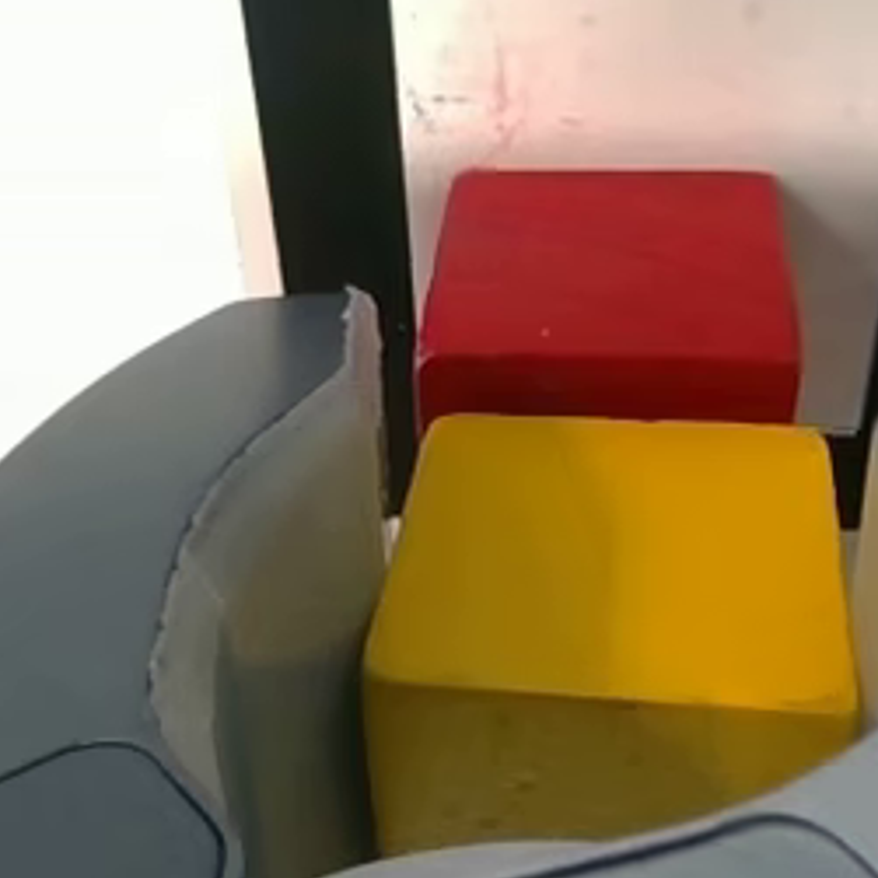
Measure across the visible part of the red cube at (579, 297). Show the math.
Actual span ≈ 4.0 cm
Edges: (428, 297), (795, 297)
Apparent span = 795 − 428 = 367 px
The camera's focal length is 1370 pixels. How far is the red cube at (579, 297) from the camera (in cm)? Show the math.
Depth = focal length × actual span / apparent span = 1370 × 4.0 / 367 = 14.9 cm
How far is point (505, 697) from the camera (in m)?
0.108
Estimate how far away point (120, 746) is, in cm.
7.5
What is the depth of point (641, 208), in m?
0.162
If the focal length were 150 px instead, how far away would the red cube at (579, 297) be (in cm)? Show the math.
Depth = focal length × actual span / apparent span = 150 × 4.0 / 367 = 1.6 cm
